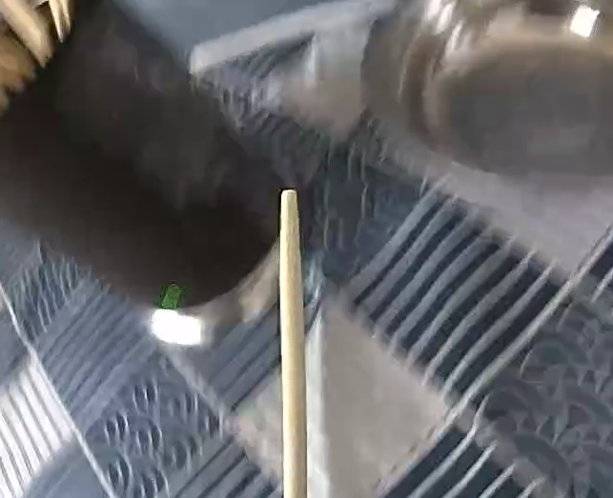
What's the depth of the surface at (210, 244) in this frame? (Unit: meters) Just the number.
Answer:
0.257
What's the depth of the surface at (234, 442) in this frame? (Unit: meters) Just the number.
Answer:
0.256
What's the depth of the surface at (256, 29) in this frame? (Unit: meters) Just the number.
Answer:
0.387
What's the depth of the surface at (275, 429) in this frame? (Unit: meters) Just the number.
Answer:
0.250
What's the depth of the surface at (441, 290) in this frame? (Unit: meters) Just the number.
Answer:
0.248
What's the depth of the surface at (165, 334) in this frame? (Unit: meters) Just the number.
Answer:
0.305
